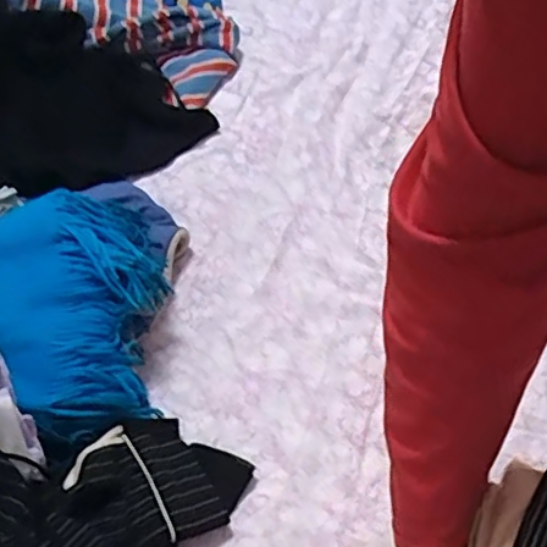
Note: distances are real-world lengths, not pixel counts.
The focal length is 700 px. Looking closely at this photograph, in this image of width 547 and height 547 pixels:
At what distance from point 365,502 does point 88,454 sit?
228mm

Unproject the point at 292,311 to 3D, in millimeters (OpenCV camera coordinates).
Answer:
(18, 39, 685)

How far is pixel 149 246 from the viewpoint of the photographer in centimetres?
68.2

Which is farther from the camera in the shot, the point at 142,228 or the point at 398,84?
the point at 398,84

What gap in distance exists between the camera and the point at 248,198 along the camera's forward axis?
0.77 m

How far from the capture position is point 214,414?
2.045ft

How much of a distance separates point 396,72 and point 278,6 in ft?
0.70

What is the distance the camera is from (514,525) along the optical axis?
440mm

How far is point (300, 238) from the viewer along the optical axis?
73.9 cm

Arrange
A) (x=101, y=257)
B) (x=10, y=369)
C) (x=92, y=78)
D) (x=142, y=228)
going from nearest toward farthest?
(x=10, y=369)
(x=101, y=257)
(x=142, y=228)
(x=92, y=78)

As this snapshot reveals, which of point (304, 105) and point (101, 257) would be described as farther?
point (304, 105)

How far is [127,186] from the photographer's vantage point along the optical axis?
0.77 meters

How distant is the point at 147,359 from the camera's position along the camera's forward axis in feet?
2.14

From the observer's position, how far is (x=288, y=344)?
0.67m

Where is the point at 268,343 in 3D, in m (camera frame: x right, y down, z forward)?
(-0.006, 0.068, 0.663)

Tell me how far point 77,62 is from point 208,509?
0.53 meters

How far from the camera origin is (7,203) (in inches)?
25.14

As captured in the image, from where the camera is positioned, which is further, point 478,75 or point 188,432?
point 188,432

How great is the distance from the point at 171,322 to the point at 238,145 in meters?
0.25

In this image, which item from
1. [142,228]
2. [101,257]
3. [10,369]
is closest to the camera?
[10,369]

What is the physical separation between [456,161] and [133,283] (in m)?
0.36

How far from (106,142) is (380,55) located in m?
0.37

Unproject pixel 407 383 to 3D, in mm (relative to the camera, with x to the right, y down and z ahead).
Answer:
(78, 65, 408)
